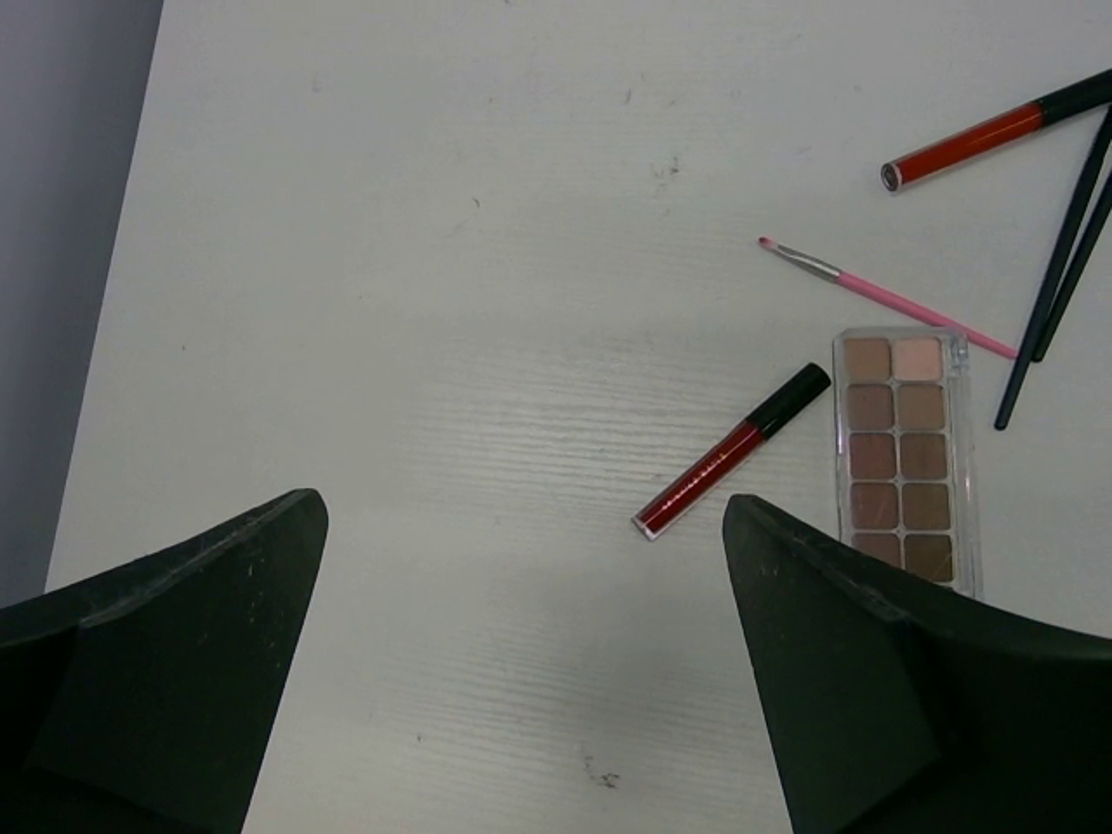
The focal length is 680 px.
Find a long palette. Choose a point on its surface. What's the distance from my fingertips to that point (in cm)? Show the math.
Where the fingertips would meet: pixel (523, 504), depth ≈ 14.9 cm
Long palette: pixel (913, 459), depth ≈ 28.3 cm
Forward = object depth − fingertip depth = 28.3 − 14.9 = 13.4 cm
Right of the fingertips ≈ 15.8 cm
Down from the fingertips ≈ -0.3 cm
Straight-line distance = √(forward² + right² + down²) = √(13.4² + 15.8² + (-0.3)²) = 20.7 cm
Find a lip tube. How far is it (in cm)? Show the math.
Location: (730, 449)
Edge pixels: (639, 530), (823, 371)
Apparent size = √((823 − 639)² + (530 − 371)²) = 243 px
Actual size ≈ 10.3 cm
Distance = focal length × actual size / apparent size = 680 × 10.3 / 243 = 28.8 cm
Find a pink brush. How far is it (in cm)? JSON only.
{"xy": [885, 296], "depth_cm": 29.5}
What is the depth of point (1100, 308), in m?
0.284
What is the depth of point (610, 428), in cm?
30.6
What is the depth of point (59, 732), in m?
0.070
